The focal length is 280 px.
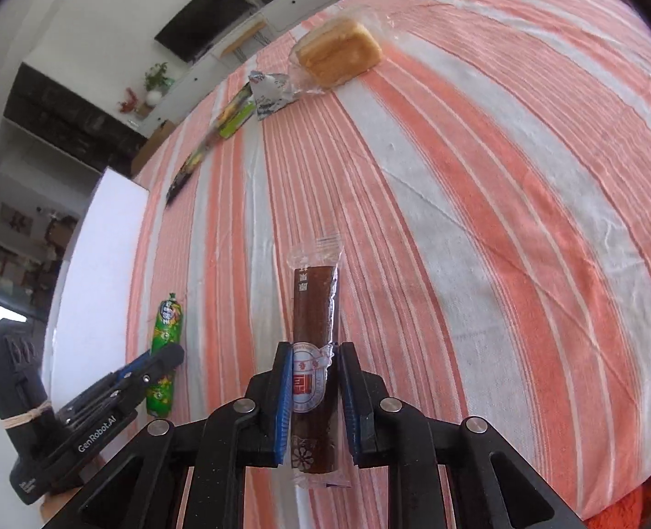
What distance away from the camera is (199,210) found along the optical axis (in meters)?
0.27

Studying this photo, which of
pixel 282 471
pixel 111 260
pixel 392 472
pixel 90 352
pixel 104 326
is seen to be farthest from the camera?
pixel 111 260

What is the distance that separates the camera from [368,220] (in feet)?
0.50

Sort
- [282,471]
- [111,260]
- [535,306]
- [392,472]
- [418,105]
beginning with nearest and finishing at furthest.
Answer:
[392,472] → [535,306] → [282,471] → [418,105] → [111,260]

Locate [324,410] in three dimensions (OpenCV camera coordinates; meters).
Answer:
(0.000, 0.058, 0.102)

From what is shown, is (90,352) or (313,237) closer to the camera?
(313,237)

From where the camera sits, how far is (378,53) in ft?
0.65

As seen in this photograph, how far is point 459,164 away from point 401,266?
0.215 ft

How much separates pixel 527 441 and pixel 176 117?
127.10 inches

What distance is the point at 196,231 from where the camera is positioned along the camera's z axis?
25.7 cm

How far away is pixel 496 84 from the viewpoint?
5.31 inches

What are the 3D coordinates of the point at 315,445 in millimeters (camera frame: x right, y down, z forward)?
(-3, 72, 97)

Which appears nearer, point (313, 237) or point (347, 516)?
point (347, 516)

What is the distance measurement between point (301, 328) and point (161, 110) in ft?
10.32

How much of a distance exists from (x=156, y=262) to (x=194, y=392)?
18.1 cm

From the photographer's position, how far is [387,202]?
0.15 meters

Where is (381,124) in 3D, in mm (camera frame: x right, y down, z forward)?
(39, -96, 175)

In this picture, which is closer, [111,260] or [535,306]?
[535,306]

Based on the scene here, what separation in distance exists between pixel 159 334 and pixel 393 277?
188 mm

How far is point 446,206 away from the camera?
5.10 inches

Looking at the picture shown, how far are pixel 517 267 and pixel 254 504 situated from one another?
0.610 feet

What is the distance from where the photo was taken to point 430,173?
14.1cm

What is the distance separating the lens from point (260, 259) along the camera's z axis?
0.19 metres
